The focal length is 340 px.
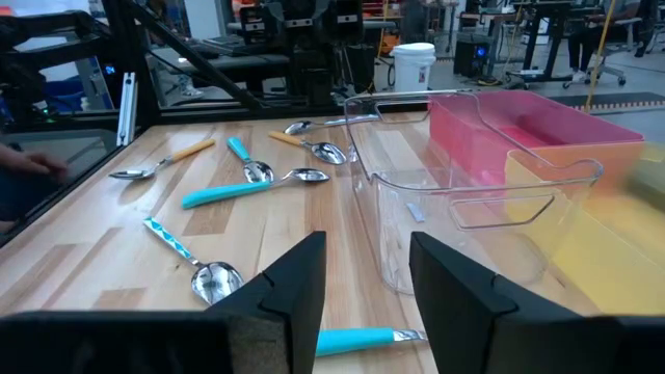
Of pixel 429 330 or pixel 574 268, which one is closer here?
pixel 429 330

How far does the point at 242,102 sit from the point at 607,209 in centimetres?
62.0

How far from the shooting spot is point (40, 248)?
324mm

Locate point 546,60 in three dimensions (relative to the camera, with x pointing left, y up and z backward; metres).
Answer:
(-2.763, 1.688, -4.405)

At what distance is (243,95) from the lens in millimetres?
687

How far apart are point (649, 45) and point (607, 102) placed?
5.950 feet

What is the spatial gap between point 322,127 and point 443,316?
55.0 centimetres

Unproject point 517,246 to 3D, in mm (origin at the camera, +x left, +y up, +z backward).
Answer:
(-174, -55, -321)

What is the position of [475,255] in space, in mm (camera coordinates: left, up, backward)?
(-129, -61, -312)

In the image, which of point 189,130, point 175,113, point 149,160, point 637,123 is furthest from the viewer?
point 637,123

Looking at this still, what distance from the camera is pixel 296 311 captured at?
66mm

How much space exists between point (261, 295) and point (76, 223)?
39.5 centimetres

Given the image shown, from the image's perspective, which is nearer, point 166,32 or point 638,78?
point 166,32

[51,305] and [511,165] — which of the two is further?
[511,165]

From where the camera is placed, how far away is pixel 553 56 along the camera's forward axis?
4.324 metres

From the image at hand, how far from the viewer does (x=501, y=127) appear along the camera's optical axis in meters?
0.612

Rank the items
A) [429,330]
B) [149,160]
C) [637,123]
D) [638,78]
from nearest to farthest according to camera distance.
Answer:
1. [429,330]
2. [149,160]
3. [637,123]
4. [638,78]

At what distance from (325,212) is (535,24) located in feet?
17.042

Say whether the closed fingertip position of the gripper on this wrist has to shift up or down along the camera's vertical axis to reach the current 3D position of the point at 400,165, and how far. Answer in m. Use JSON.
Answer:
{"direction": "up", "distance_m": 0.051}

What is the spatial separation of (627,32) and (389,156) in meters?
5.627

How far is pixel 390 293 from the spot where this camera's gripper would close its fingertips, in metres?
0.182

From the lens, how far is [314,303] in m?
0.084

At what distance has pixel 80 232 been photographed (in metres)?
0.346

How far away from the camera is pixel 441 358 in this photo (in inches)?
3.25

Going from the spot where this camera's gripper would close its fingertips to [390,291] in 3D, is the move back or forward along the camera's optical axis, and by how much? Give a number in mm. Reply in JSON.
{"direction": "forward", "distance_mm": 168}

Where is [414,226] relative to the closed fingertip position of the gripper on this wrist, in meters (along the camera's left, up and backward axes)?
(-0.050, -0.011, -0.152)

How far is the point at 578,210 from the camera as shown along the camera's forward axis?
0.276m
